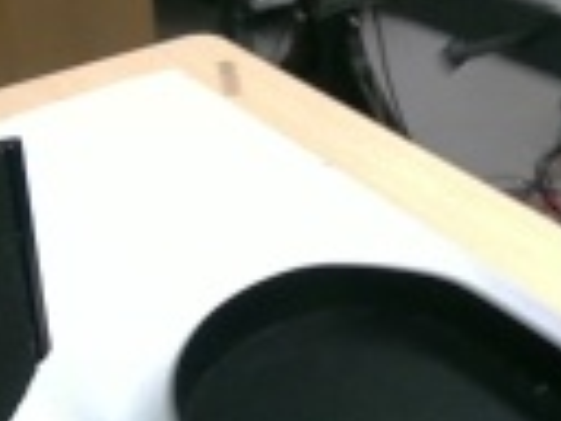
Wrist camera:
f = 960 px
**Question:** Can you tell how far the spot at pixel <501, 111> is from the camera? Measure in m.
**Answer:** 2.038 m

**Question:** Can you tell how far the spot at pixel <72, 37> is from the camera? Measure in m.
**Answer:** 2.054 m

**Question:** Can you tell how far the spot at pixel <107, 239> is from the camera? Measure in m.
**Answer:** 0.543 m

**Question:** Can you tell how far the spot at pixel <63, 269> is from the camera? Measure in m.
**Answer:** 0.522 m

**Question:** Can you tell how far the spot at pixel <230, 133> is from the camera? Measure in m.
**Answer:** 0.640 m

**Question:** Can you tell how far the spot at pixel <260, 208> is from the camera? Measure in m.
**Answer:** 0.559 m

